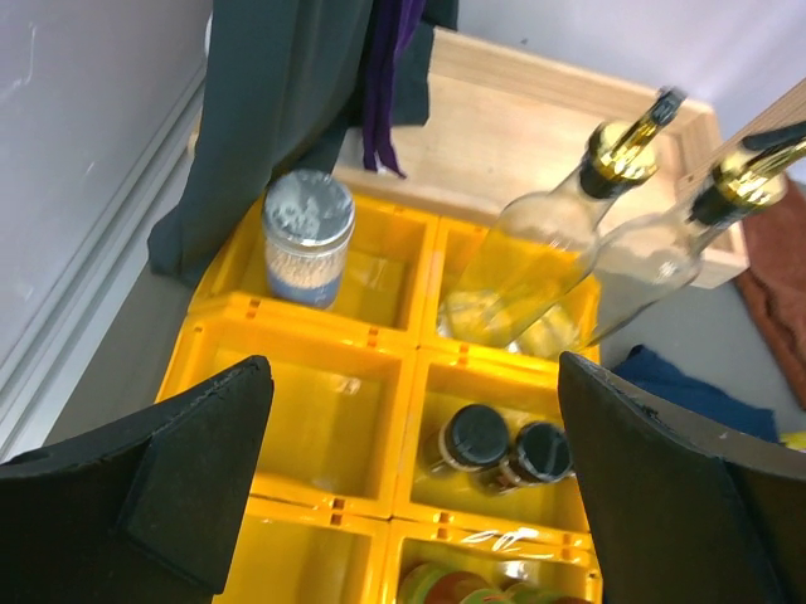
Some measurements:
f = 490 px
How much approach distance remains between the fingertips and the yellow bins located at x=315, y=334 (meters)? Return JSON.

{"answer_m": 0.129}

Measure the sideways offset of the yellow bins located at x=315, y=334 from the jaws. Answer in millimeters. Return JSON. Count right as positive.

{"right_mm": -70}

